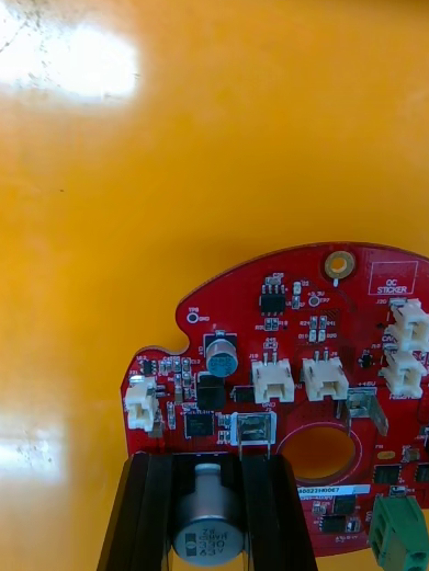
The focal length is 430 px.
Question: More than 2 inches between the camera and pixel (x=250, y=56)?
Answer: Yes.

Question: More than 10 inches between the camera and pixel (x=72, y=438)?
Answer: No.

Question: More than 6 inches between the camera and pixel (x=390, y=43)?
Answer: No.

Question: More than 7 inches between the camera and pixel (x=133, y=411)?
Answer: No.

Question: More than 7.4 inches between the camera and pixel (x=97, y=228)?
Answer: No.

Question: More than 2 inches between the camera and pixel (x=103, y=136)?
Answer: Yes.

